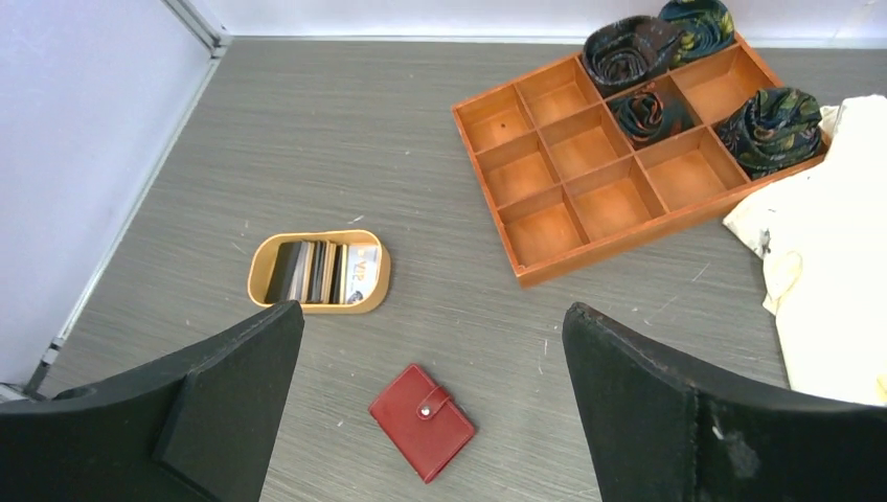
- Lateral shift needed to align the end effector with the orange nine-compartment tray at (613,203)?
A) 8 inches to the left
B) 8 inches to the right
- B
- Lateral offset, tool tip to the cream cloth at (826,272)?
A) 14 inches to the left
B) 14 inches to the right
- B
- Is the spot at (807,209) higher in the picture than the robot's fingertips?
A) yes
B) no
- A
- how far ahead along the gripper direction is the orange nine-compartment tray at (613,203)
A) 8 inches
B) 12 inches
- B
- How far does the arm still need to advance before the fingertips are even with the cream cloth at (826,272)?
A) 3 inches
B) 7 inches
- B
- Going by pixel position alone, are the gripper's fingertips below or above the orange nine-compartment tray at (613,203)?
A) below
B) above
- A
